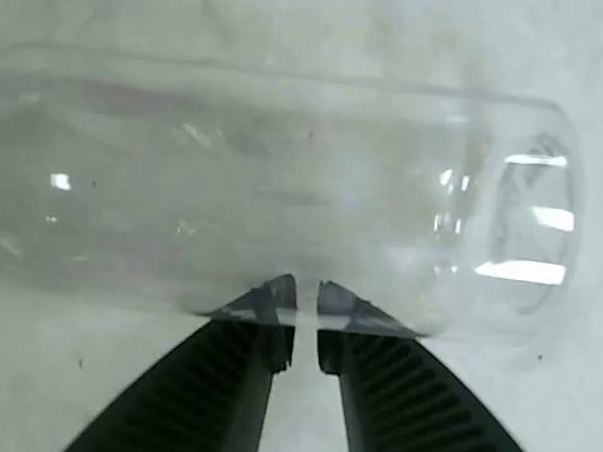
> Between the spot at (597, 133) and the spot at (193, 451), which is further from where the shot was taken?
The spot at (597, 133)
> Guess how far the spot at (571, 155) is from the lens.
4.6 inches
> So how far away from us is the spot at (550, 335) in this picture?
5.1 inches
